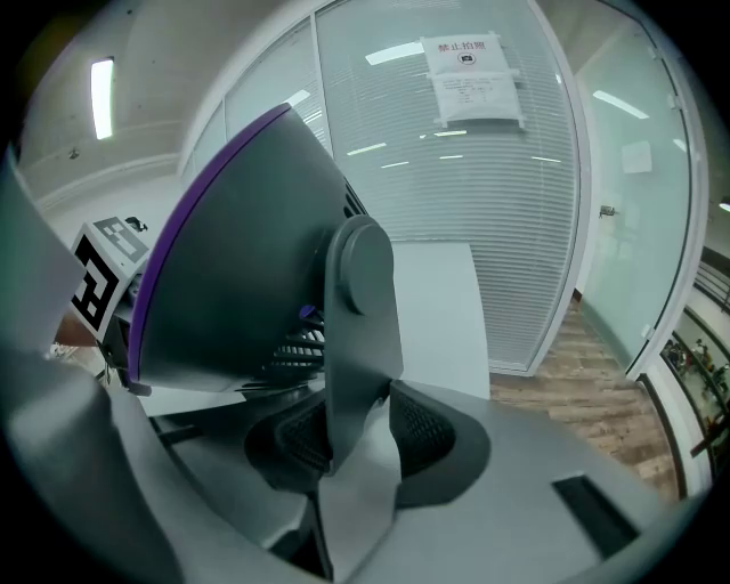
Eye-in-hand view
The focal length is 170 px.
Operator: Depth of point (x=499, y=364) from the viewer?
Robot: 87.1cm.
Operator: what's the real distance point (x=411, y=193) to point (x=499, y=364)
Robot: 108.4cm.
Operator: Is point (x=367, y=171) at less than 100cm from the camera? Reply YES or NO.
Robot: YES.
